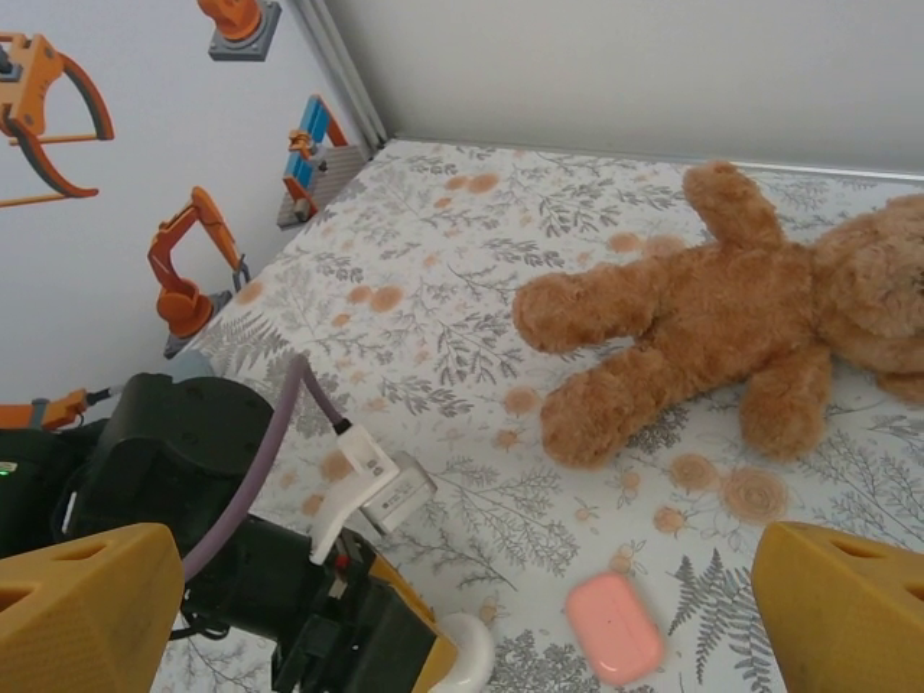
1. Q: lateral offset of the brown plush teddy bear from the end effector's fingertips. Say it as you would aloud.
Nineteen centimetres right
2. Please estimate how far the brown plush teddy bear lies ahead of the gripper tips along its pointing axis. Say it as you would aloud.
Twenty-eight centimetres
